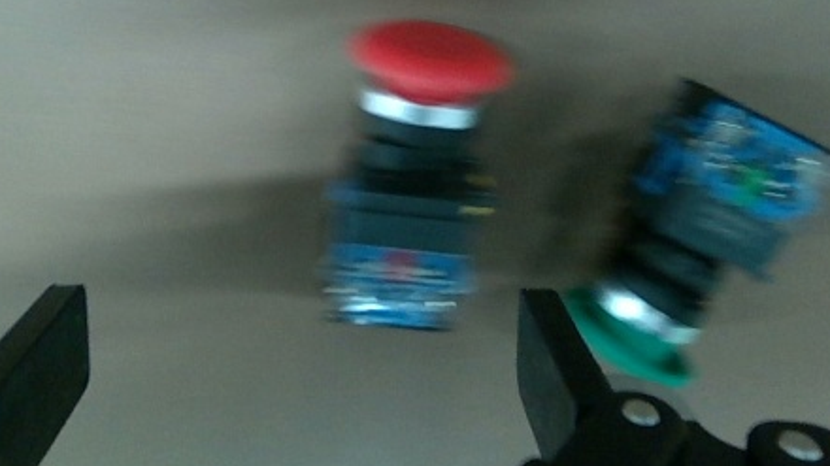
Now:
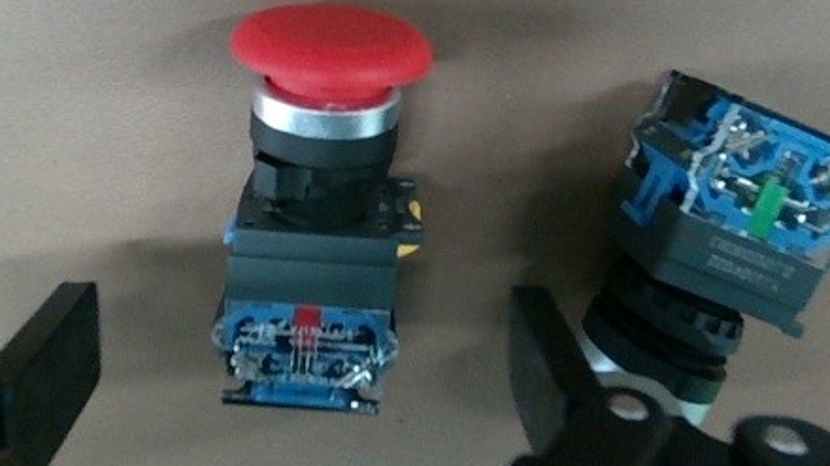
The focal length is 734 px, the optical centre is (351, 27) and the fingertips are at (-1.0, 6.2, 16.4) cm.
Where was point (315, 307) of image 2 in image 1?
[408, 250]
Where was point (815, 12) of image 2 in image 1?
[800, 38]
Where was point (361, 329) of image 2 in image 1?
[444, 268]
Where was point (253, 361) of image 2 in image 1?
[351, 289]
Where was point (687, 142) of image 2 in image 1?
[690, 132]
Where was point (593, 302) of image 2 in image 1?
[610, 248]
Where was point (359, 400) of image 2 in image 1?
[437, 322]
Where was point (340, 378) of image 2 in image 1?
[425, 304]
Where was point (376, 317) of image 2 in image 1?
[456, 260]
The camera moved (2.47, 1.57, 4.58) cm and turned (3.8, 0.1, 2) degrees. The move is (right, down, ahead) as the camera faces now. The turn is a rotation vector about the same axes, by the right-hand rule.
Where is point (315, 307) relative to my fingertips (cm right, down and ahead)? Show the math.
Same point in image 1: (408, 250)
Lens distortion: small
Corrected for the turn = (408, 250) rotated by (-3.8, -0.1, -2) degrees = (417, 302)
Shift in x = 417 - 315 = 102 px
Pixels from centre = 417 - 351 = 66 px
Depth = (focal length * move right - pixels from centre * move ahead) / shift = (734 * 2.47 - 66 * 4.58) / 102 = (1812.98 - 302.28) / 102 = 1510.7 / 102 = 14.8 cm
Right of the camera = (x - centre x) * depth / focal length = (315 - 351) * 14.8 / 734 = -0.7 cm
Down from the camera = (y - centre y) * depth / focal length = (307 - 27) * 14.8 / 734 = 5.6 cm
Offset = (right, down, depth) - fingertips = (-0.7, 5.6, 14.8) - (-1.0, 6.2, 16.4) = (0.3, -0.6, -1.6) cm
Would closing now pinch that exact spot? yes
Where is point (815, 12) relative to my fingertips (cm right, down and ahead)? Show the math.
Same point in image 1: (800, 38)
Lens distortion: small
Corrected for the turn = (800, 38) rotated by (-3.8, -0.1, -2) degrees = (800, 71)
Shift in y = 71 - 12 = 59 px
Pixels from centre = 71 - 27 = 44 px
Depth = (focal length * move down - pixels from centre * move ahead) / shift = (734 * 1.57 - 44 * 4.58) / 59 = (1152.38 - 201.52) / 59 = 950.86 / 59 = 16.1 cm
Right of the camera = (x - centre x) * depth / focal length = (815 - 351) * 16.1 / 734 = 10.2 cm
Down from the camera = (y - centre y) * depth / focal length = (12 - 27) * 16.1 / 734 = -0.3 cm
Offset = (right, down, depth) - fingertips = (10.2, -0.3, 16.1) - (-1.0, 6.2, 16.4) = (11.2, -6.5, -0.3) cm
Would closing now pinch that exact spot? no
